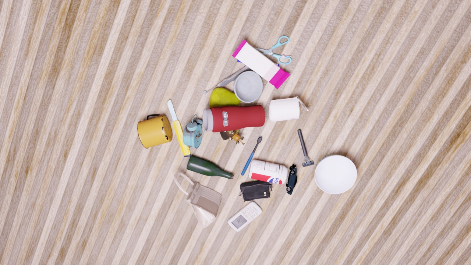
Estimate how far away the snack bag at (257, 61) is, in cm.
113.0
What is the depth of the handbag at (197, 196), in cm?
121.0
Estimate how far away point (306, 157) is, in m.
1.204
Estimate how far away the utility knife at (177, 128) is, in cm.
123.0
